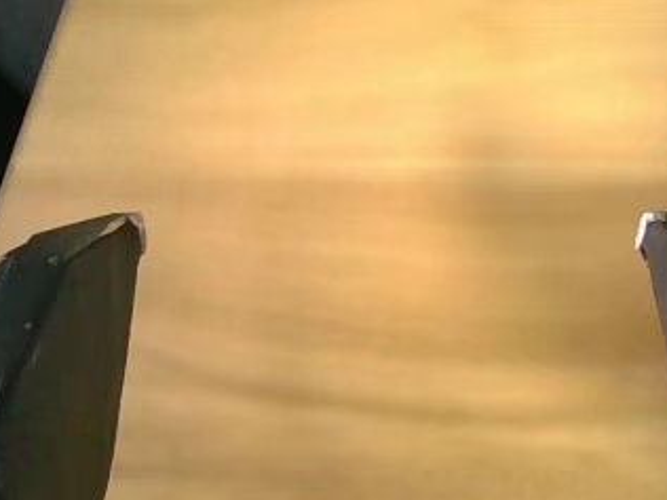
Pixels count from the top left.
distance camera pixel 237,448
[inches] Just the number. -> 10.1
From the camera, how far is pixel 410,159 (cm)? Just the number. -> 27.1
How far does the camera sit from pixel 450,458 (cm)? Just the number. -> 23.4
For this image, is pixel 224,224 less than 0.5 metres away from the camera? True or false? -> true
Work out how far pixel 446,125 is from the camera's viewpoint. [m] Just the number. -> 0.271
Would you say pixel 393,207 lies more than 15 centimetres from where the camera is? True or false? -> true
